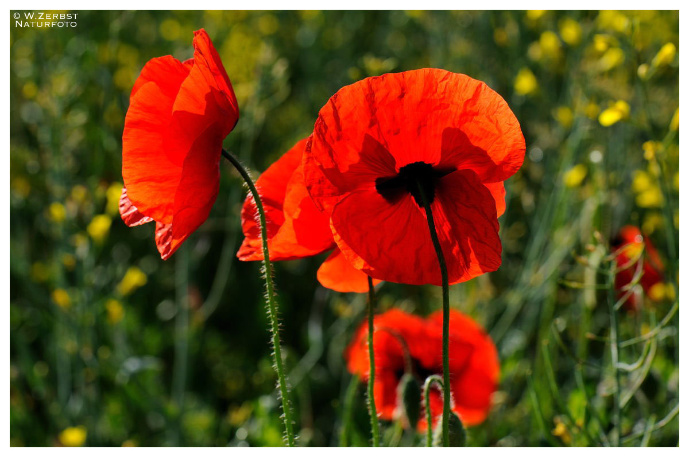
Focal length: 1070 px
<question>who is bigger, the red poppy flower at pixel 175,143 or the black flower center at pixel 412,182?
Options: the black flower center | the red poppy flower</question>
<answer>the red poppy flower</answer>
<question>Give me the longest visible dimension of the poppy petal at pixel 414,128.
Options: 6.1cm | 8.9cm</question>
<answer>6.1cm</answer>
<question>what is distance between the black flower center at pixel 412,182 and the hairy poppy stem at pixel 270,304
Options: 6.0cm | 13.1cm | 8.9cm | 4.0cm</question>
<answer>6.0cm</answer>
<question>How far do you reckon the poppy petal at pixel 414,128 is from the red poppy flower at pixel 175,143?
Options: 7.6cm | 5.2cm</question>
<answer>7.6cm</answer>
